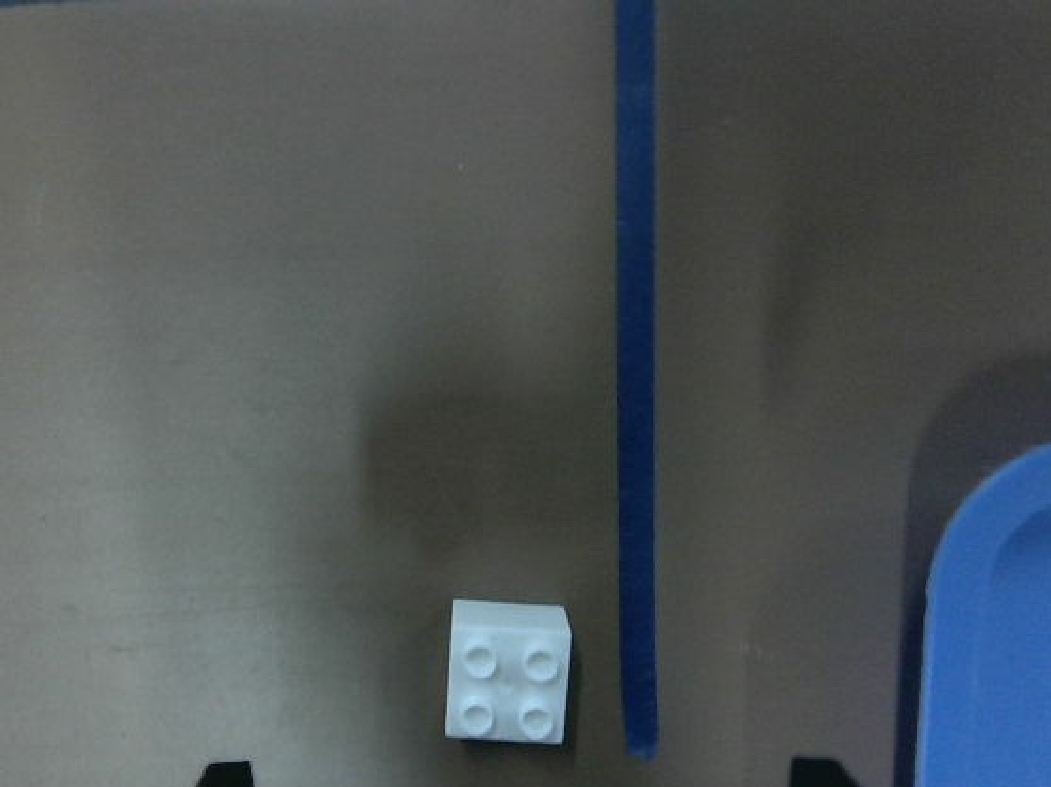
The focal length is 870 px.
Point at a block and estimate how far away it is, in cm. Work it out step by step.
Location: (510, 650)
Endpoints: (504, 741), (512, 605)
Size in pixels = sqrt((512 - 504)^2 + (741 - 605)^2) = 136 px
Real size ≈ 3.7 cm
Depth = focal length * real size / size in pixels = 870 * 3.7 / 136 = 23.7 cm
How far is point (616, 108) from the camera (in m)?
0.223
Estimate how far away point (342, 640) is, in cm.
25.3
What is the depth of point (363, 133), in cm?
22.5
